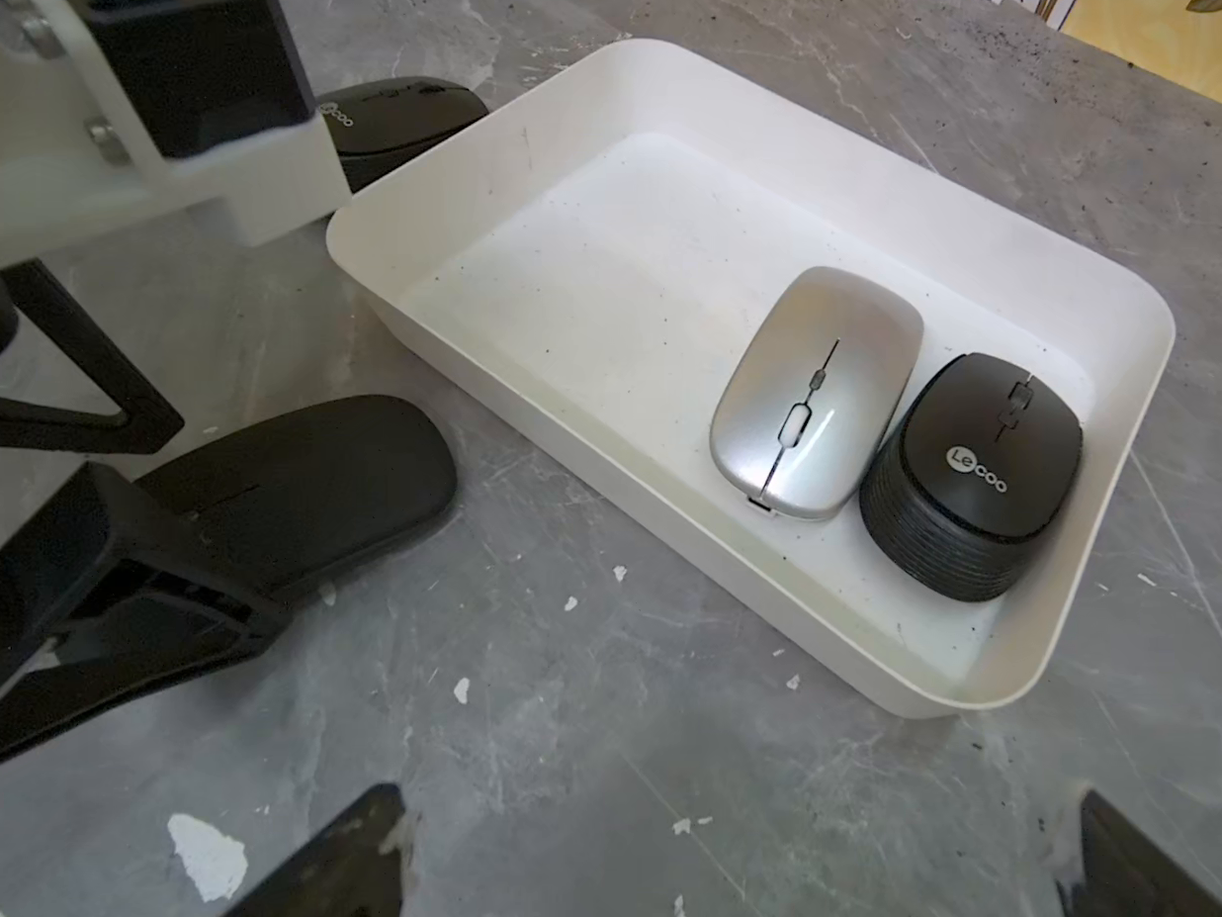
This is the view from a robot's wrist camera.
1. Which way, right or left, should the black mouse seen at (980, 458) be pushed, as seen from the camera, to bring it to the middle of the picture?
left
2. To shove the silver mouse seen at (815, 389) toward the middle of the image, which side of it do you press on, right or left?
right
